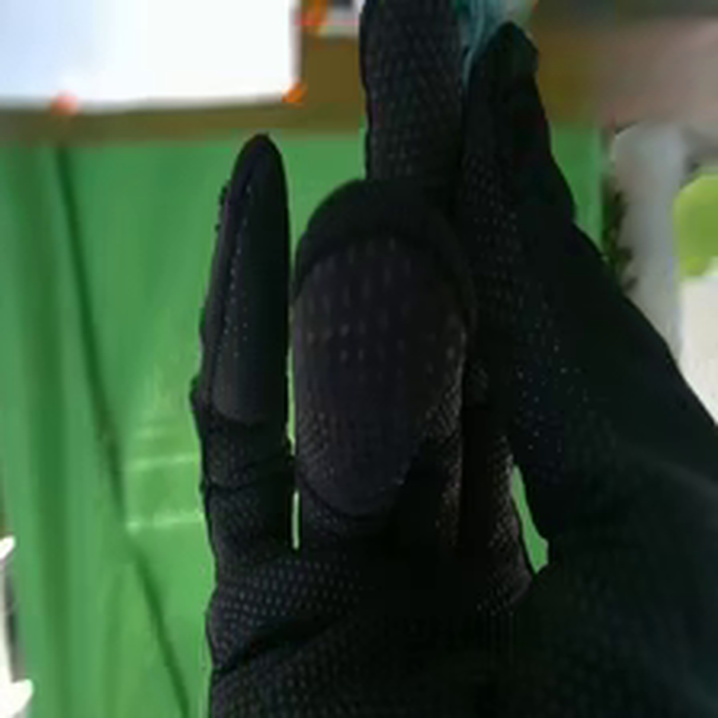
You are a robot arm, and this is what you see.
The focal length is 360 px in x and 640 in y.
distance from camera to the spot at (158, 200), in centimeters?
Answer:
About 111.1 cm
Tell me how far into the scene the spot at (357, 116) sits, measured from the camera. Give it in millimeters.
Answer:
About 295 mm
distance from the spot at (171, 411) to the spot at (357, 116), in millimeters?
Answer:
About 1058 mm
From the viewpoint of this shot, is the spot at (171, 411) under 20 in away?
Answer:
No
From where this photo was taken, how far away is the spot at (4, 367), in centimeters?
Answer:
About 103.4 cm
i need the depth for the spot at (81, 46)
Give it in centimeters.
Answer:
About 19.3 cm
